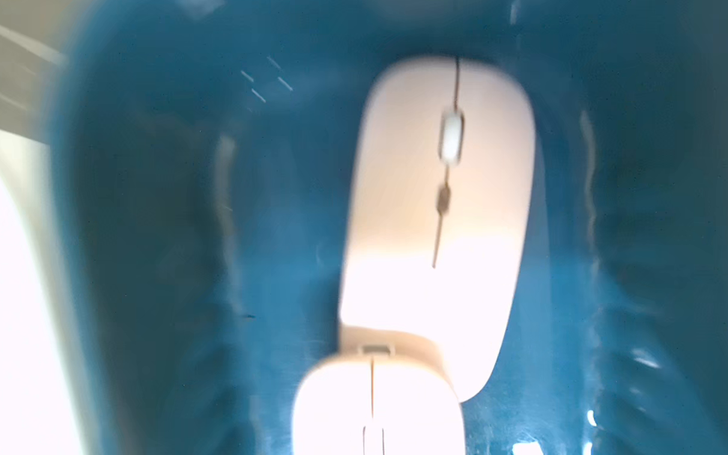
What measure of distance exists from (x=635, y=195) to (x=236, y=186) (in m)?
0.136

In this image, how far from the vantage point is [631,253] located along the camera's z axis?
0.138 m

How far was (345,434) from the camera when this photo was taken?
12.0 cm

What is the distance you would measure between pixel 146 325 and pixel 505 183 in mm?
110

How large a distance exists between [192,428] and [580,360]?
13.5 cm

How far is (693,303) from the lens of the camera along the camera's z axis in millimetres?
118

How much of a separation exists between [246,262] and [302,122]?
0.052 metres

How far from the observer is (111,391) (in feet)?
0.299

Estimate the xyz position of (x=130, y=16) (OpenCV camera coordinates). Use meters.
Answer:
(-0.050, -0.041, 0.091)

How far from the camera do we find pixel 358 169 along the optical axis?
13.2cm

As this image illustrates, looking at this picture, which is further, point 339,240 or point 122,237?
point 339,240

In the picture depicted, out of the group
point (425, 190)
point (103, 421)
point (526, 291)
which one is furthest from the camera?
point (526, 291)

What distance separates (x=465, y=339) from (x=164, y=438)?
0.093 metres

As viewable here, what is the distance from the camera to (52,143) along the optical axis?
0.088 metres

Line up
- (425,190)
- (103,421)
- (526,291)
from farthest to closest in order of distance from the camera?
(526,291) > (425,190) > (103,421)

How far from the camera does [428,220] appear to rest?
0.126 meters

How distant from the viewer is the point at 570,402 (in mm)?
146

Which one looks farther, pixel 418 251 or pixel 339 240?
pixel 339 240

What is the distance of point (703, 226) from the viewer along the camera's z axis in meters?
0.114

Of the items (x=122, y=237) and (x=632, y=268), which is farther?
(x=632, y=268)

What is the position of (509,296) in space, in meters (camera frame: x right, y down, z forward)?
(0.048, 0.022, 0.133)

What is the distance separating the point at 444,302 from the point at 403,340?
0.70 inches

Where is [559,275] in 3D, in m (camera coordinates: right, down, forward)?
(0.070, 0.017, 0.147)
